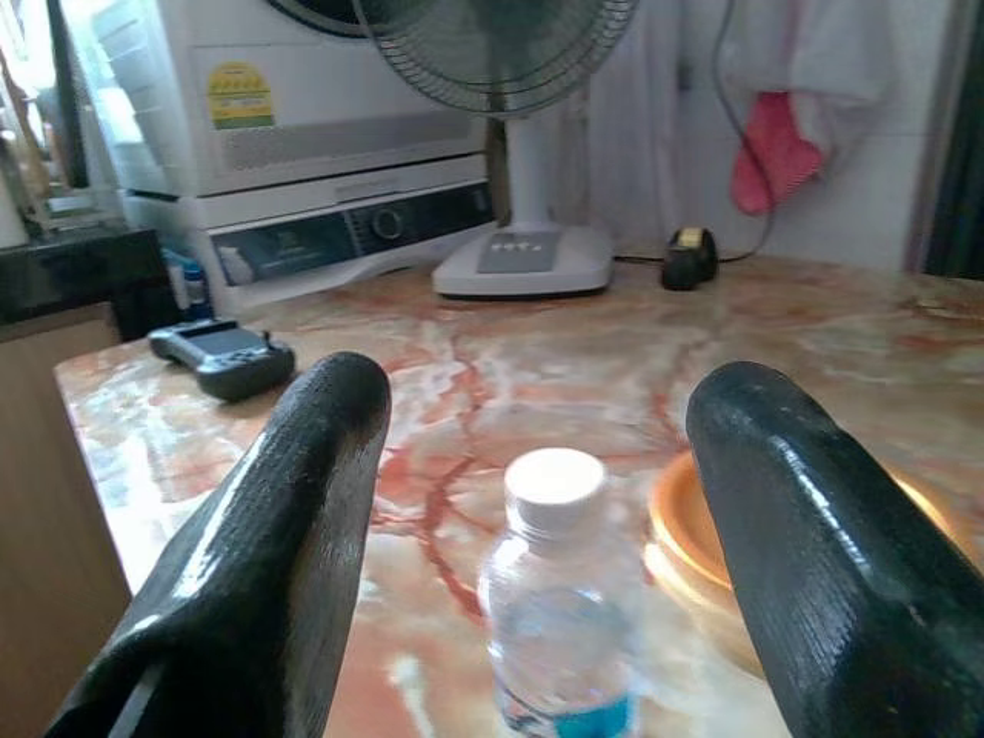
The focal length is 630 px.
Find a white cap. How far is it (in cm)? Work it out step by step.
Location: (555, 485)
Opposite edges: (508, 493), (598, 493)
Apparent size = 598 - 508 = 90 px
Actual size ≈ 2.5 cm
Depth = focal length · actual size / apparent size = 630 · 2.5 / 90 = 17.5 cm
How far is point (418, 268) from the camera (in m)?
0.942
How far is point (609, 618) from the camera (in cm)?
18.2
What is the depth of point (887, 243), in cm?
82.7
